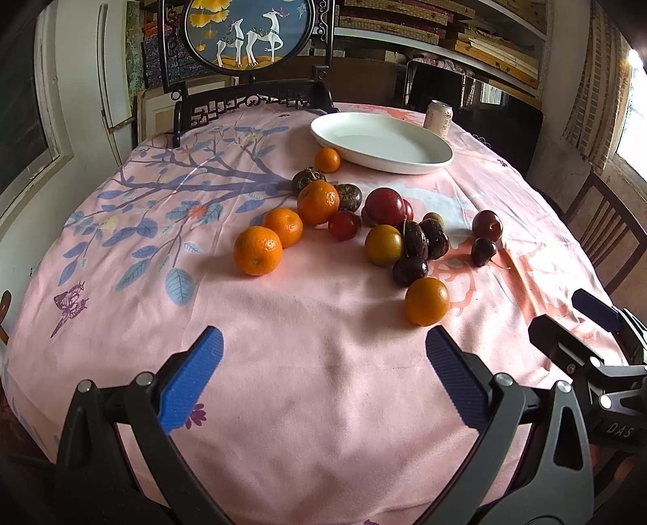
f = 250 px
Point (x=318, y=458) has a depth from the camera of 11 cm.
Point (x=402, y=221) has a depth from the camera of 22 cm.
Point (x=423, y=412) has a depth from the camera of 13 cm.
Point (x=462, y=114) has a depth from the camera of 196 cm.
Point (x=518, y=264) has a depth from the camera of 23 cm.
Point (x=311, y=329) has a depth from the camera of 18 cm.
